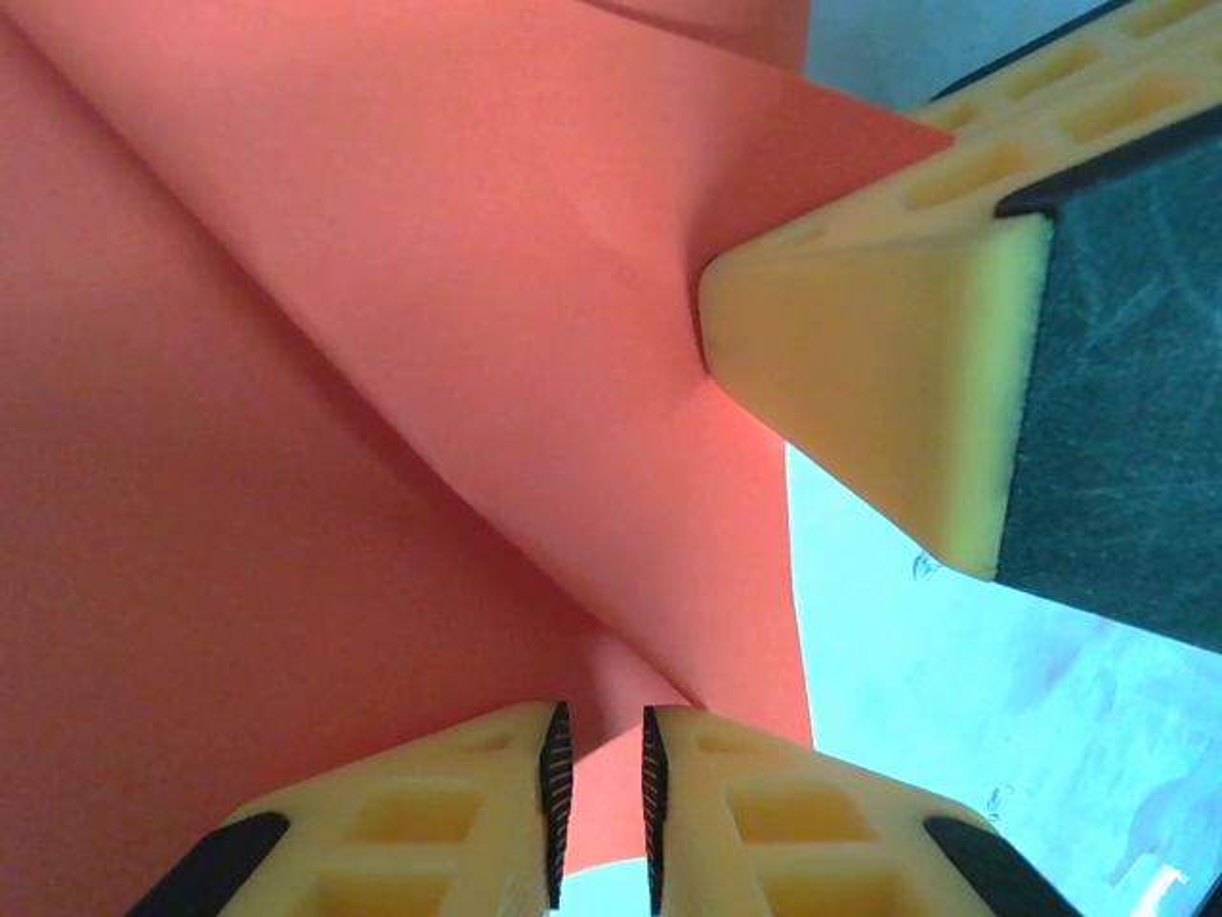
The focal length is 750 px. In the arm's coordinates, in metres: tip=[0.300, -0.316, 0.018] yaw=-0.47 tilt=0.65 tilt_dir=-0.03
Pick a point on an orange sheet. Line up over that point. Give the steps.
Orange sheet: pixel (375, 459)
Spot straight below the gripper: (588, 726)
Error right in the picture ≈ -0.024 m
Error up in the picture ≈ 0.037 m
Picture right, in the arm's axes = (cos(yaw), sin(yaw)) = (cos(-0.47), sin(-0.47)) = (0.892, -0.453)
Picture up, in the arm's axes = (-sin(yaw), cos(yaw)) = (0.453, 0.892)
Move = error right × picture right + error up × picture up = -0.024 × (0.892, -0.453) + 0.037 × (0.453, 0.892) = (-0.005, 0.044) m
Goal = tip + move = (0.300, -0.316) + (-0.005, 0.044) = (0.295, -0.272) m
Distance to move = √((-0.005)² + 0.044²) = 0.044 m
Lined up already (within 0.02 m)? 0.044 ≥ 0.02, so no
